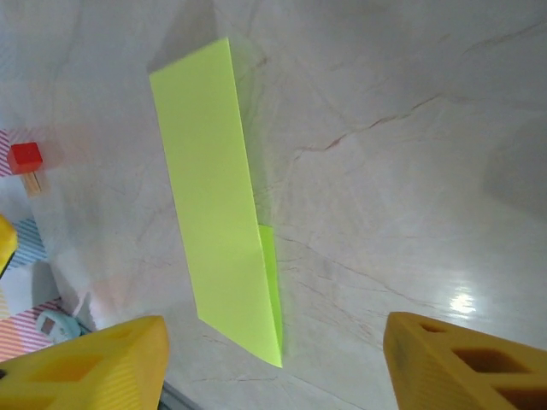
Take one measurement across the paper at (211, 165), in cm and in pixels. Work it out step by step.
Physical size ≈ 20.0 cm
Edge pixels: (189, 56), (251, 352)
Apparent size = sqrt((251 - 189)^2 + (352 - 56)^2) = 302 px
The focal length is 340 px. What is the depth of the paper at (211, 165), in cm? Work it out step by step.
Depth = focal length * physical size / apparent size = 340 * 20.0 / 302 = 22.5 cm
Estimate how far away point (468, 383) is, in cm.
5.7
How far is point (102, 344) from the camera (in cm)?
7.4
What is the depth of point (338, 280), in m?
0.168
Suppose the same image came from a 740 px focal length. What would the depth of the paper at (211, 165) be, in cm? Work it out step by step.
Depth = focal length * physical size / apparent size = 740 * 20.0 / 302 = 49.0 cm
